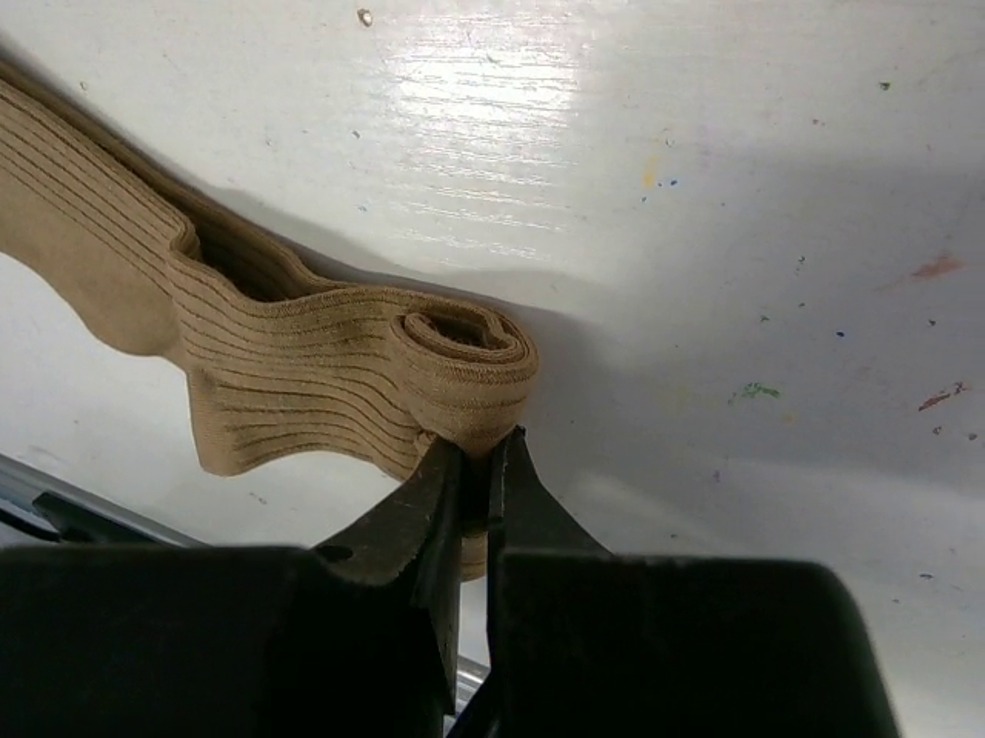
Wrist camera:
<question>Check whether the brown sock seen at column 299, row 360 sits less than 4 cm away from the jaw tips. Reply YES or NO.</question>
<answer>NO.</answer>
